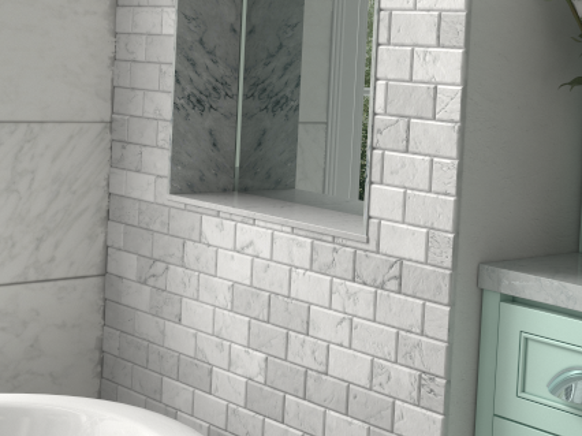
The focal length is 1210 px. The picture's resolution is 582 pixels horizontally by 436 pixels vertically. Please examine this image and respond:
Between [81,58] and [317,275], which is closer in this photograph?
[317,275]

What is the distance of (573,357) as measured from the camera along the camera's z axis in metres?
2.08

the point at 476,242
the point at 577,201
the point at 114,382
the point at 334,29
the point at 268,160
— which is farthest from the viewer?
the point at 114,382

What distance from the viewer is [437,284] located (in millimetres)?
2216

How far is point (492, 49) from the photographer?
7.15 feet

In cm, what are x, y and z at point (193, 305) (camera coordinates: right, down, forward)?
(-22, 20, 285)

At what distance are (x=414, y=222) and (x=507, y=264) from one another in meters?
0.19

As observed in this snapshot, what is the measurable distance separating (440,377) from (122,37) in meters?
1.30

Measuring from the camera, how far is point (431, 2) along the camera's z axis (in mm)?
2192

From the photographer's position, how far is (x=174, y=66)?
113 inches

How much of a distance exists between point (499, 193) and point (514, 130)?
12 centimetres

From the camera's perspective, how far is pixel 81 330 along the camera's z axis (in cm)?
314

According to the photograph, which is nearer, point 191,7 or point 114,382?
point 191,7

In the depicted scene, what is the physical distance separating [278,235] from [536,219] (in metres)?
0.57

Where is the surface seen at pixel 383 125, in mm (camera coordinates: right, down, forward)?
(175, -177, 2311)

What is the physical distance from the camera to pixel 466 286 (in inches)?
87.3

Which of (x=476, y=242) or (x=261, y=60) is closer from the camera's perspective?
(x=476, y=242)

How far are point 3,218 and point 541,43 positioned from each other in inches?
54.5

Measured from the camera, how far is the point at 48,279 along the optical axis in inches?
121

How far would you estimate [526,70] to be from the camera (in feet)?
7.37

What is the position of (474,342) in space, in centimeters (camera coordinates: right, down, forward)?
(34, 23, 225)

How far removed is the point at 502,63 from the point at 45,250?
4.40 feet

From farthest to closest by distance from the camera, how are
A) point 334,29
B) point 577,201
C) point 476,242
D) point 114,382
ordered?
point 114,382 > point 334,29 > point 577,201 > point 476,242
